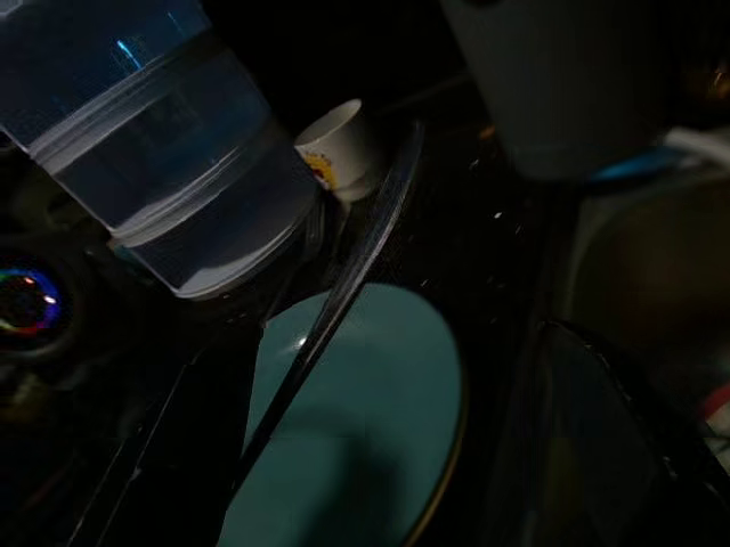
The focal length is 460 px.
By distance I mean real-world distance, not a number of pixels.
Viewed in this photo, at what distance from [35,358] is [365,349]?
411 millimetres

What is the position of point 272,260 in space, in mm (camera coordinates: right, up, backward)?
(-101, 1, -506)

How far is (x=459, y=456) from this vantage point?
214 mm

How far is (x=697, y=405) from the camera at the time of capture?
36.0 cm

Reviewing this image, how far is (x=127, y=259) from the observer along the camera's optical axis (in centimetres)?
56.9

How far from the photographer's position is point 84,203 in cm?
48.6

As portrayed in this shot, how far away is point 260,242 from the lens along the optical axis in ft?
1.684

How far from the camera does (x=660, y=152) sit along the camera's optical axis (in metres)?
0.327

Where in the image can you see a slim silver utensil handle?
(342, 292)

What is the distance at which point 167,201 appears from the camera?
47.5 centimetres

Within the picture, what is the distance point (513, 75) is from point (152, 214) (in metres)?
0.374

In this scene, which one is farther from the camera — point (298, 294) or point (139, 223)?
point (139, 223)

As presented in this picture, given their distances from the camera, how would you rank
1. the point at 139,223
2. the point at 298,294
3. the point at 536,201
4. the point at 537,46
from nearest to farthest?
the point at 537,46, the point at 536,201, the point at 298,294, the point at 139,223

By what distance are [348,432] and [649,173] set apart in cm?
28.1

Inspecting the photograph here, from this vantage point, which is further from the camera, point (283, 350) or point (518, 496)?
point (283, 350)

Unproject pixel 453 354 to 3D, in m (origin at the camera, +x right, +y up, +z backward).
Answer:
(0.045, -0.047, -0.229)

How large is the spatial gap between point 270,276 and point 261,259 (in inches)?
1.14

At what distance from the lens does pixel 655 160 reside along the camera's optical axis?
330 millimetres
